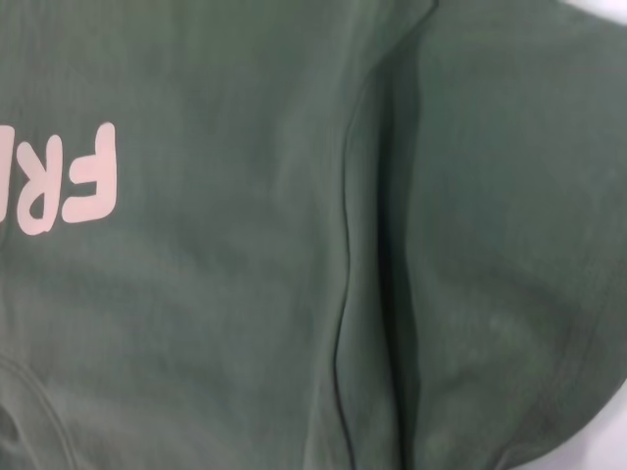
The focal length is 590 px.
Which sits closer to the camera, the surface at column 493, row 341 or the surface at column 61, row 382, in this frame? the surface at column 493, row 341
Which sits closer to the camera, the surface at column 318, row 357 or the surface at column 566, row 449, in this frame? the surface at column 566, row 449
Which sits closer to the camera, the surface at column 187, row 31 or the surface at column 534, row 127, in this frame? the surface at column 534, row 127
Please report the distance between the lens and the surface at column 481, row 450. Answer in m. about 0.201 meters
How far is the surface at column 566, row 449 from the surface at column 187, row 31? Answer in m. about 0.231 meters
